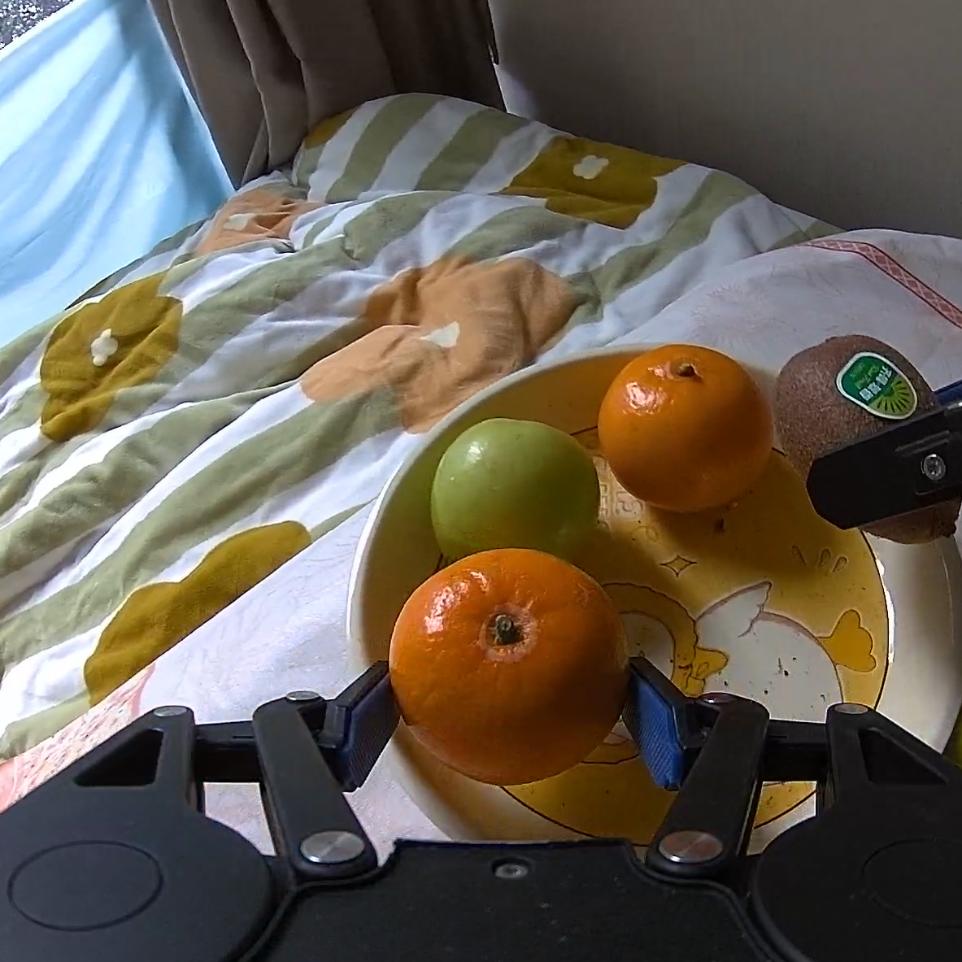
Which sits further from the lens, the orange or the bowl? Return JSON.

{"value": "bowl"}

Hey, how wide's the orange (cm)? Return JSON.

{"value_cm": 5.2}

